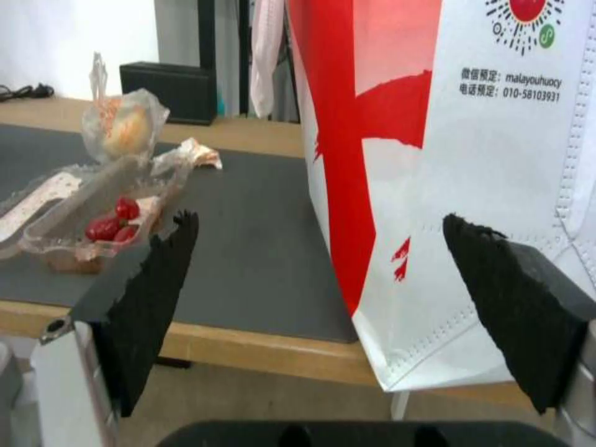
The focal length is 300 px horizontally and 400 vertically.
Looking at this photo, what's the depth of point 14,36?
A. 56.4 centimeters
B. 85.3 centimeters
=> B
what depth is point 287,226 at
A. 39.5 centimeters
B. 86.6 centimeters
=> A
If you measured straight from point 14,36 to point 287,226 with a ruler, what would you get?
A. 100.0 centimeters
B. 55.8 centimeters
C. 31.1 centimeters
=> A
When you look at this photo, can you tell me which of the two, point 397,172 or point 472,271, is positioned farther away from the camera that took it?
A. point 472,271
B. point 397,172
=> B
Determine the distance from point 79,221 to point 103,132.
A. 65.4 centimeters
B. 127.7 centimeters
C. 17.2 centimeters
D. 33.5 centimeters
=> C
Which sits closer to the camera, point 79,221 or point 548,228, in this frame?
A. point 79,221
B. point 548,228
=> B
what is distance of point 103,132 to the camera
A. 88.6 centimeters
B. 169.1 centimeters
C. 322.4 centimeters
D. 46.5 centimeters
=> D
